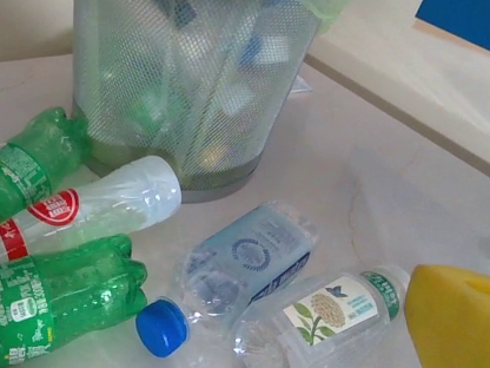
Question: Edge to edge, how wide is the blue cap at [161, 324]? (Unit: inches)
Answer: 1.3 inches

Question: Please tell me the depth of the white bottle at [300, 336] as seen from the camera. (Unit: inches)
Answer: 10.8 inches

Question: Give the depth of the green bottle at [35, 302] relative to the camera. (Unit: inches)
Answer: 10.5 inches

